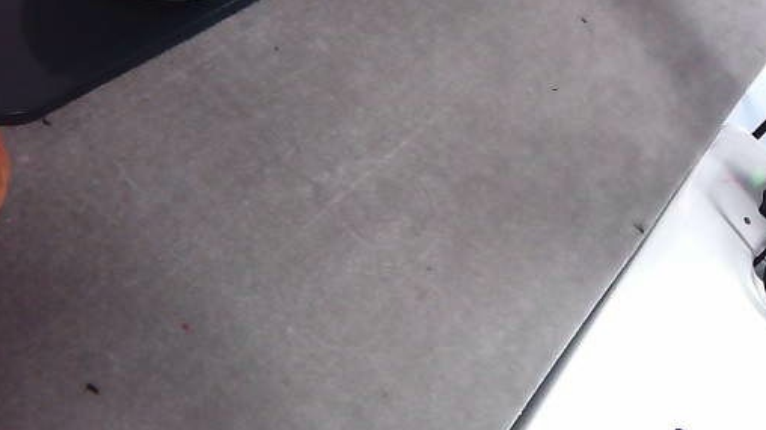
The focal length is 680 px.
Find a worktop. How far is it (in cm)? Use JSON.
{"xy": [362, 227], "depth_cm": 35.4}
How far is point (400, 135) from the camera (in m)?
0.384
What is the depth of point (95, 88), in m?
0.319
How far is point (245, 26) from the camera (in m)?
0.365
